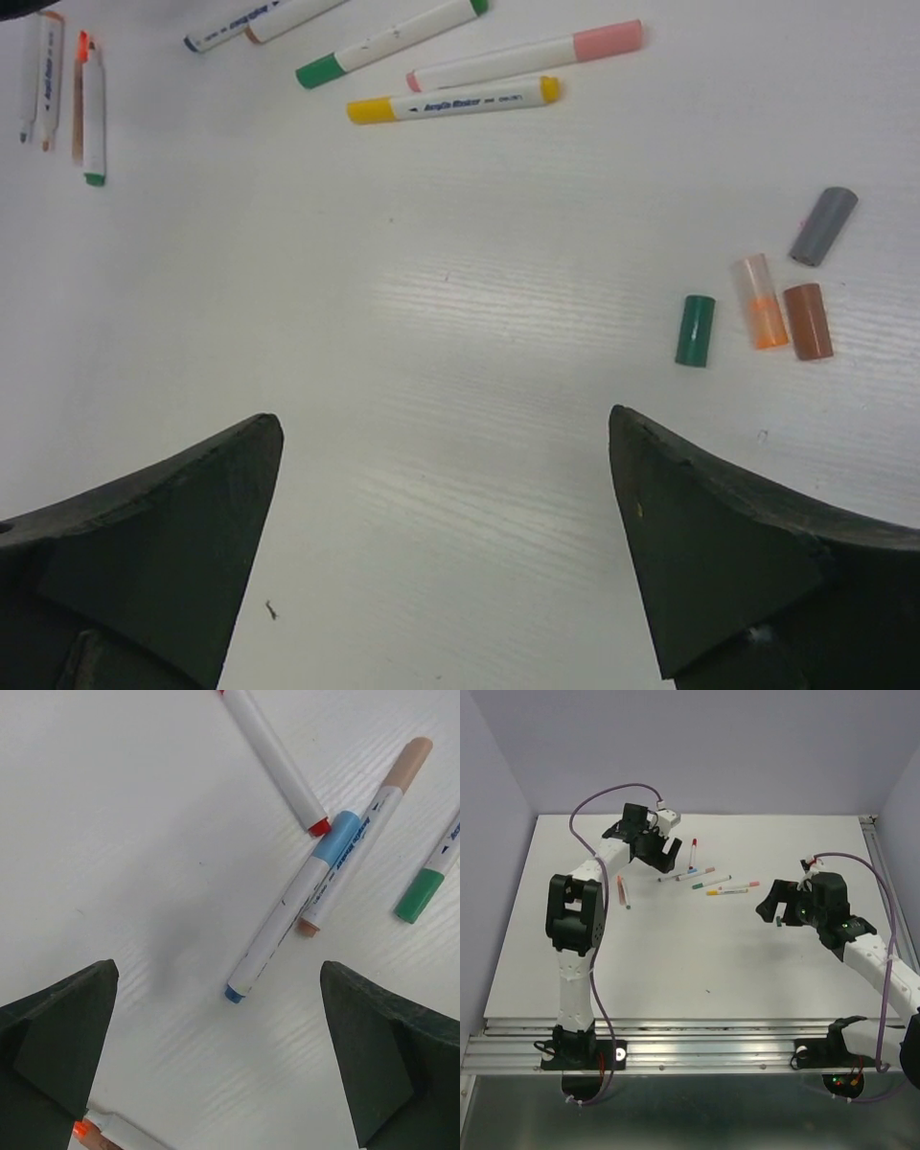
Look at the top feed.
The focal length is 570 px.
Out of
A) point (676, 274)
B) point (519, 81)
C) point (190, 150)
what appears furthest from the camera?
point (190, 150)

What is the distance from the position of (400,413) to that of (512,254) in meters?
0.10

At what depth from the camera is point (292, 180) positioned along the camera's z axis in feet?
1.14

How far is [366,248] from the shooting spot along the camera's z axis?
0.32 metres

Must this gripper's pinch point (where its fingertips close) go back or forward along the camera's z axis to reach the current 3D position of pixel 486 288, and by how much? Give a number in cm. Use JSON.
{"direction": "forward", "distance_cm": 13.9}

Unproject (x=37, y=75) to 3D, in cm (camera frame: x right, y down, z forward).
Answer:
(-35.0, -22.5, 46.3)

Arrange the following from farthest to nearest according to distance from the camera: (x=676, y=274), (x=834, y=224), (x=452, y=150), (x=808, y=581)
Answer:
(x=452, y=150)
(x=676, y=274)
(x=834, y=224)
(x=808, y=581)

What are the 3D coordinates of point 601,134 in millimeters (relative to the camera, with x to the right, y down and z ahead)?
(66, -101, 267)

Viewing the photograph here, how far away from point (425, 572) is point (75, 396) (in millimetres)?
315

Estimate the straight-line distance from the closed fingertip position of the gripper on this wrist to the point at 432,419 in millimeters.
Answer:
151

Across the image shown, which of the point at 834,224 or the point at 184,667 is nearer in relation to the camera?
the point at 184,667

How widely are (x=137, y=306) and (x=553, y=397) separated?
0.31 m

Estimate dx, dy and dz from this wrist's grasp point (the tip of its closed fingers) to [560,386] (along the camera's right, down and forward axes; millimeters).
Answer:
(51, -2, 121)

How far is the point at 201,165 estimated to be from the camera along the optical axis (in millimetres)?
380

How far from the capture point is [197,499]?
4.04 inches

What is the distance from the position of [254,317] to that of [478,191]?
0.16 m

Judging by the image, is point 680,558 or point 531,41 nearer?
point 680,558

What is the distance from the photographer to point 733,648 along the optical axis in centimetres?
8.1

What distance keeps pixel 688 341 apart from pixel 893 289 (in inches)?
3.01

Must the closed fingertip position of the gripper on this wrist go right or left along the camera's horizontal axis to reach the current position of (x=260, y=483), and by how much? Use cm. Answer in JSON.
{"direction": "left", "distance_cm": 4.3}

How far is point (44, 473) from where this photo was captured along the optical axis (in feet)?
1.44

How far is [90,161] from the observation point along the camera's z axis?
0.42 meters

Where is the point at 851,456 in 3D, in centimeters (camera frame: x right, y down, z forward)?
(15.2, 4.2, 22.0)

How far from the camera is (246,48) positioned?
36.7 centimetres

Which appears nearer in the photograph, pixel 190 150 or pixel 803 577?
pixel 803 577

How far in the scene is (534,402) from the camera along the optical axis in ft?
0.90
